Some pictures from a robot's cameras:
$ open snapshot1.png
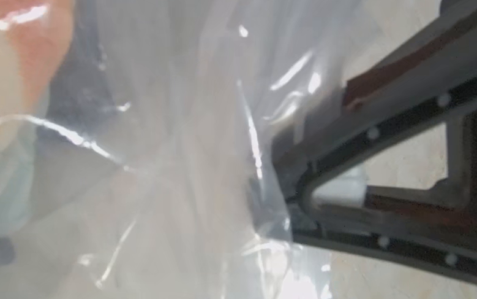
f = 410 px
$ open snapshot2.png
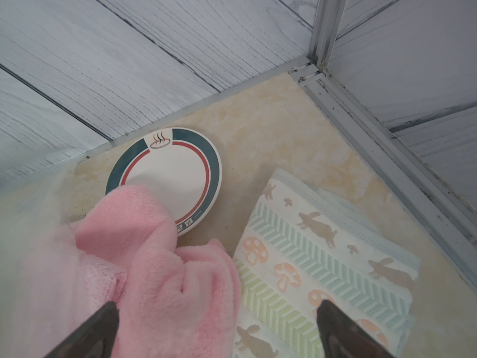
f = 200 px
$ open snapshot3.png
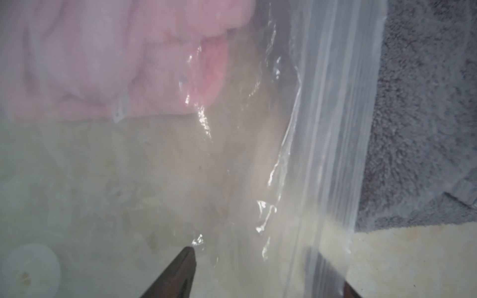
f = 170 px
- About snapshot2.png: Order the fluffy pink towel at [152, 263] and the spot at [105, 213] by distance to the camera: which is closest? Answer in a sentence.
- Between the fluffy pink towel at [152, 263] and the spot at [105, 213], the one closer to the camera is the fluffy pink towel at [152, 263].
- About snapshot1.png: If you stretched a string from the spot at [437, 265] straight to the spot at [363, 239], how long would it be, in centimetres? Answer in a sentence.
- The distance of the spot at [437, 265] from the spot at [363, 239] is about 1.7 cm.
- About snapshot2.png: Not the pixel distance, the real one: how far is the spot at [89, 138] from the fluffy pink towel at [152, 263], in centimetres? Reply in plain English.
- Straight-line distance, the spot at [89, 138] to the fluffy pink towel at [152, 263]: 30.8 cm.
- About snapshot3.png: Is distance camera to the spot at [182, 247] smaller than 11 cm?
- nope
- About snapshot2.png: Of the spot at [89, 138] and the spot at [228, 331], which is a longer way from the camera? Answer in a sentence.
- Looking at the spot at [89, 138] and the spot at [228, 331], the one further back is the spot at [89, 138].
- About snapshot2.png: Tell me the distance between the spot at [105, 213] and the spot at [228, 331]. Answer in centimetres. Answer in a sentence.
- The Euclidean distance from the spot at [105, 213] to the spot at [228, 331] measures 18.0 cm.
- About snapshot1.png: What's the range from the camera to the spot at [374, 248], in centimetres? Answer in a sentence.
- From the lens, the spot at [374, 248] is about 10.5 cm away.
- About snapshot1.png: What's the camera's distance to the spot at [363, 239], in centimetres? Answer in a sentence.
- Relative to the camera, the spot at [363, 239] sits at a depth of 10.6 cm.
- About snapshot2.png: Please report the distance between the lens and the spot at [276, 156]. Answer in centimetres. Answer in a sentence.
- The estimated depth of the spot at [276, 156] from the camera is 30.1 cm.
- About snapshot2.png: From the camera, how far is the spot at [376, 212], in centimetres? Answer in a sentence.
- The range from the camera to the spot at [376, 212] is 25.5 cm.
